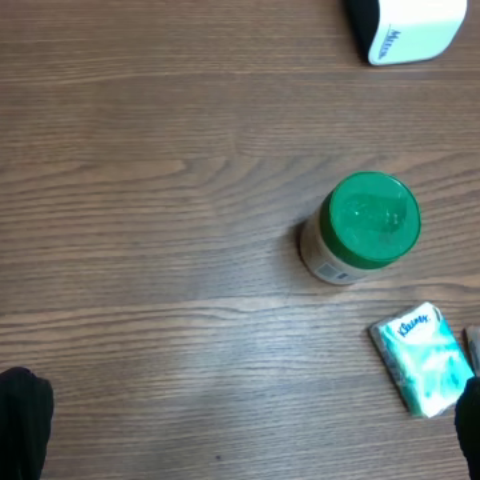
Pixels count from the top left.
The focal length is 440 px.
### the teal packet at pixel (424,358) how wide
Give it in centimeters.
5.6 centimeters

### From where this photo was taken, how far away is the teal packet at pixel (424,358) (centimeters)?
32.5 centimeters

